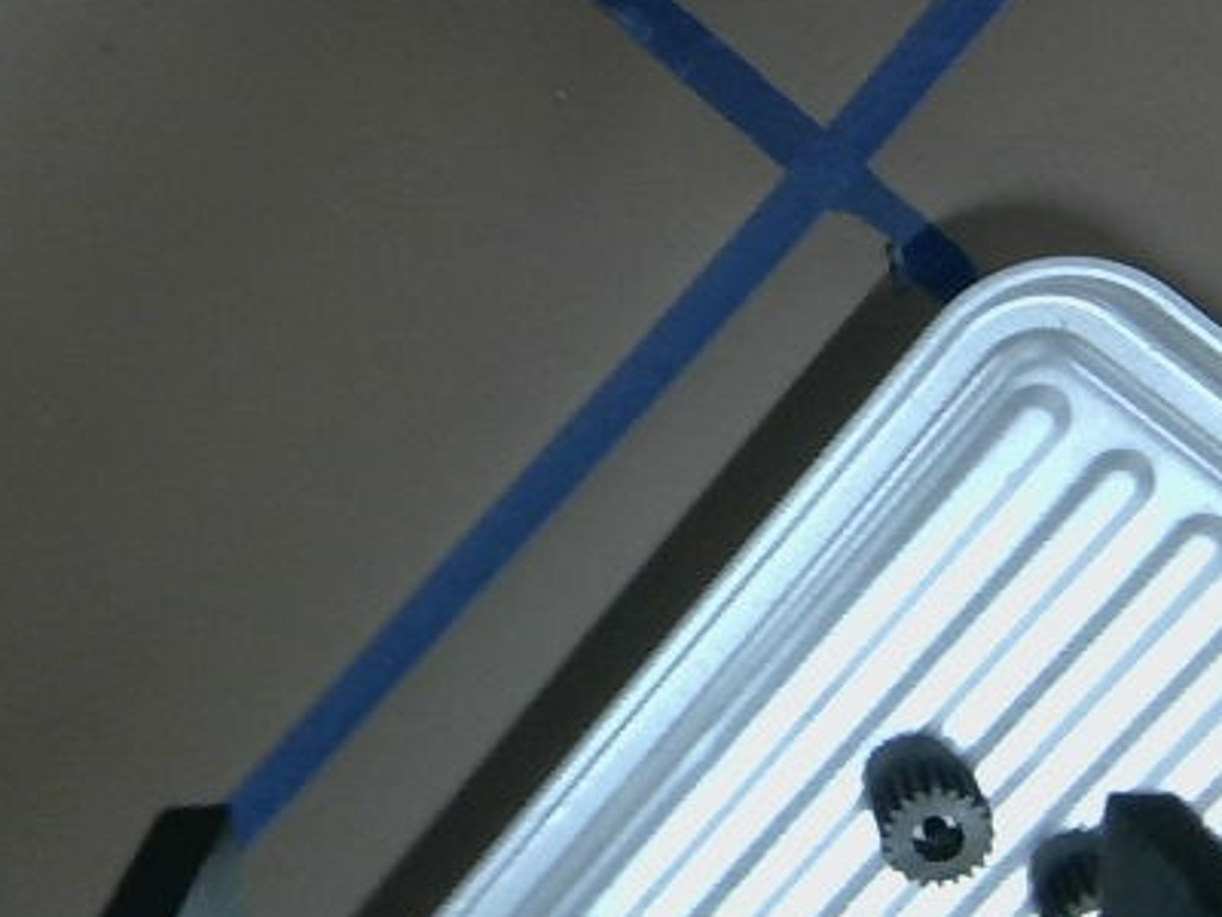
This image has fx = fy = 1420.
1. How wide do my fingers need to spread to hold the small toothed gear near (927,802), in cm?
2.0 centimetres.
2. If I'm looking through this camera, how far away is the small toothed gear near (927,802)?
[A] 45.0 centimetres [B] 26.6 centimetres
[B]
